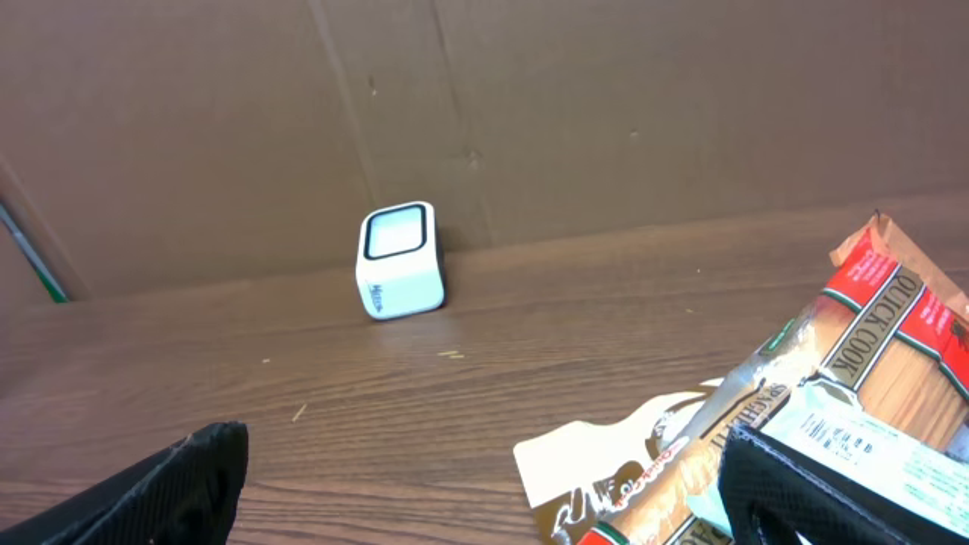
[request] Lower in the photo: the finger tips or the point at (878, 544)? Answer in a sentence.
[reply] The point at (878, 544) is lower in the photo.
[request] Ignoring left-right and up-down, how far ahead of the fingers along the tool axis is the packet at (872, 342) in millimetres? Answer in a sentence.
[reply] Only counting the approach direction, the packet at (872, 342) is forward of the fingertip plane by 133 millimeters.
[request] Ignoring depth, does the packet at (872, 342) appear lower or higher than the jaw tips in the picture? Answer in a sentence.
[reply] The packet at (872, 342) is higher in the picture.
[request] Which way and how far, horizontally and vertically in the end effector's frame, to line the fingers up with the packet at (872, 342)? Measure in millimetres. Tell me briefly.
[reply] It's 193 millimeters right and 61 millimeters down.
